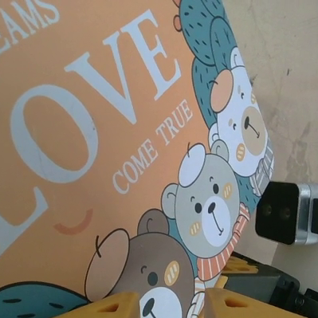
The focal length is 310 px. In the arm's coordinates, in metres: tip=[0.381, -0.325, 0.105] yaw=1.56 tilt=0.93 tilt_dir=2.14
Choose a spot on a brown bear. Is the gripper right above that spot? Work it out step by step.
Brown bear: at (142, 279)
Where the gripper would land: (138, 292)
Error right in the picture ≈ 0.001 m
Error up in the picture ≈ 0.004 m
Picture right, in the arm's axes = (cos(yaw), sin(yaw)) = (cos(1.56), sin(1.56)) = (0.011, 1.000)
Picture up, in the arm's axes = (-sin(yaw), cos(yaw)) = (-1.000, 0.011)
Move = error right × picture right + error up × picture up = 0.001 × (0.011, 1.000) + 0.004 × (-1.000, 0.011) = (-0.004, 0.001) m
Target = tip + move = (0.381, -0.325) + (-0.004, 0.001) = (0.377, -0.324) m
Distance to move = √((-0.004)² + 0.001²) = 0.004 m
Lined up (within 0.02 m)? 0.004 < 0.02, so yes
